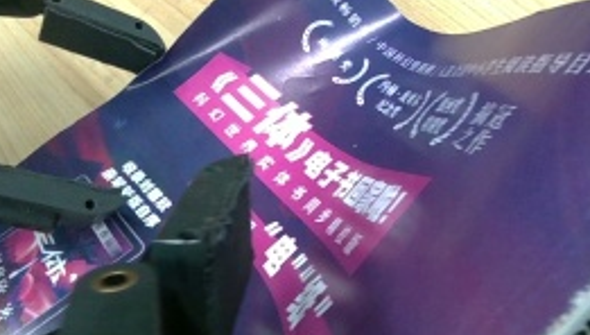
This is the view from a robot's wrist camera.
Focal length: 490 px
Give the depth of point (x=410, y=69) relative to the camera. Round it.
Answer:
16 centimeters
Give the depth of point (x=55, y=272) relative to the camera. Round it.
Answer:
17 centimeters
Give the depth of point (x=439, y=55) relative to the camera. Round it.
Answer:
15 centimeters
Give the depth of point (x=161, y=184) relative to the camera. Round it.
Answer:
17 centimeters
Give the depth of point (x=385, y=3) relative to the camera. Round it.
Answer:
17 centimeters
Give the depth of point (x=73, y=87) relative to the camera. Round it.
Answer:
25 centimeters
